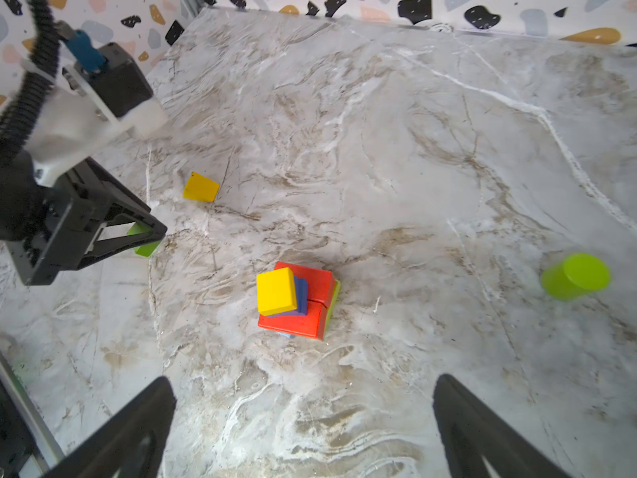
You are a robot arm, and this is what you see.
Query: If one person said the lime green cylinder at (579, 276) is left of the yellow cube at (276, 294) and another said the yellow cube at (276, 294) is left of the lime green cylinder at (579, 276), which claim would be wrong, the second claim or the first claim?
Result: The first claim.
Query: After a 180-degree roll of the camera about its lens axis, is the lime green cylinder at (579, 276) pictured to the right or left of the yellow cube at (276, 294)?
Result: Left.
